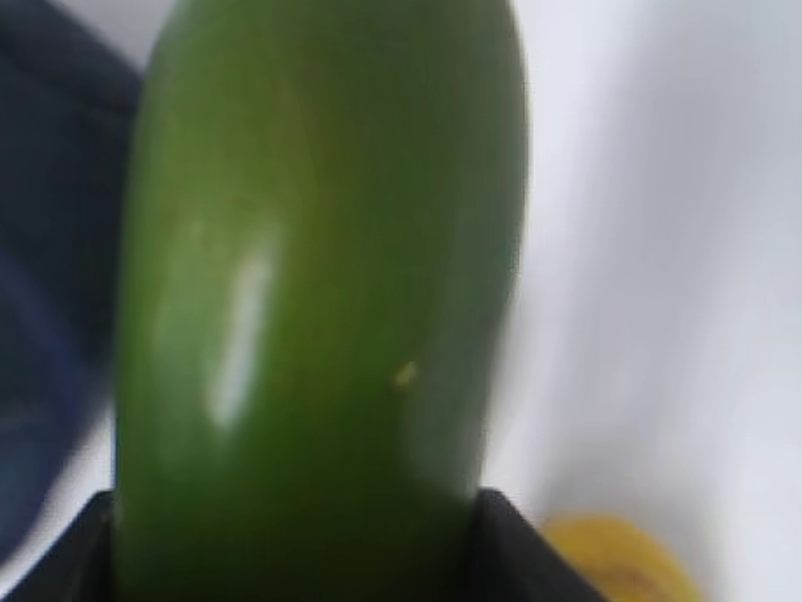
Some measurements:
**Give the vertical distance between the gripper's pointing direction and the cucumber located at 315,285 in the hand-mounted camera view. No need to be exact. Spell it out.**
forty-seven millimetres up

**Which side of the fingers is the cucumber located at 315,285 on, and how far over? No need to be exact. Spell it out.**
two millimetres to the right

